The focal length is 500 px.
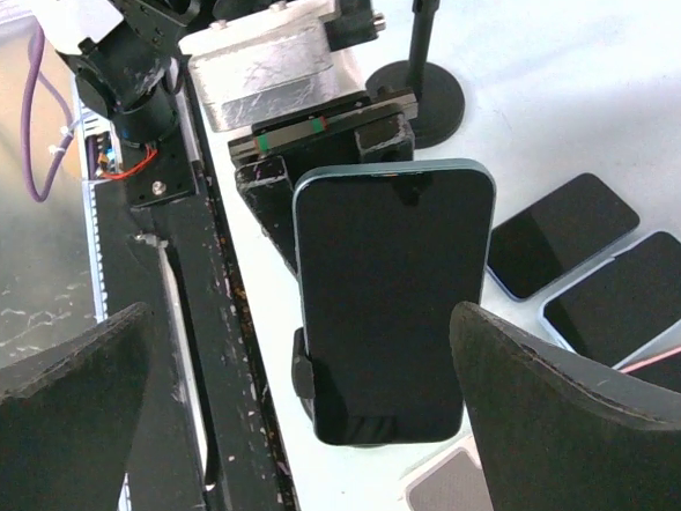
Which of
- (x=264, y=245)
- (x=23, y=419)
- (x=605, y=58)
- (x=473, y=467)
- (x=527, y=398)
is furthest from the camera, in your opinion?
(x=605, y=58)

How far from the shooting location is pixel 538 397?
0.10m

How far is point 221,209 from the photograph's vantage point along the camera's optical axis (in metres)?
0.52

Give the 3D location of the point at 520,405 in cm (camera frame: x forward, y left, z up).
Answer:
(10.4, -3.6, -3.0)

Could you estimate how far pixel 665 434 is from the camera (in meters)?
0.06

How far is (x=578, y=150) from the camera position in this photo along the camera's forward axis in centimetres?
52.2

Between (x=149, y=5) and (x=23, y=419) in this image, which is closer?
(x=23, y=419)

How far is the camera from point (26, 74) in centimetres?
59.2

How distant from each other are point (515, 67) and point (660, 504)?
58.0 cm

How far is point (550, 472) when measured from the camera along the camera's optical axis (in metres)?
0.09

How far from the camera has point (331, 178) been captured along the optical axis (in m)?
0.17

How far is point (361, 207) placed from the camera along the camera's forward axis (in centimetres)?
17.9

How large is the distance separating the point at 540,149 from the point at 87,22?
439mm

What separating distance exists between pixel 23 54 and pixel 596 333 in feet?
2.37

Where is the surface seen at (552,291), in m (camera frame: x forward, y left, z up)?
(0.458, -0.188, -0.032)

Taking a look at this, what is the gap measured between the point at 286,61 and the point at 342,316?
9.8cm

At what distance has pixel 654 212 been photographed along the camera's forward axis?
492mm

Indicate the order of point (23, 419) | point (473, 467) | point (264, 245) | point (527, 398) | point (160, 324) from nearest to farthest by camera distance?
point (23, 419) < point (527, 398) < point (473, 467) < point (160, 324) < point (264, 245)

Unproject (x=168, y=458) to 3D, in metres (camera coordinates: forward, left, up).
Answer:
(0.403, 0.143, -0.169)

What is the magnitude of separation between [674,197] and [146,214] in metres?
0.52

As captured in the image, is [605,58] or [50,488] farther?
[605,58]

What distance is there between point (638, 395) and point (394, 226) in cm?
10.8

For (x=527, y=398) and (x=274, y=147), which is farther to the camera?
(x=274, y=147)
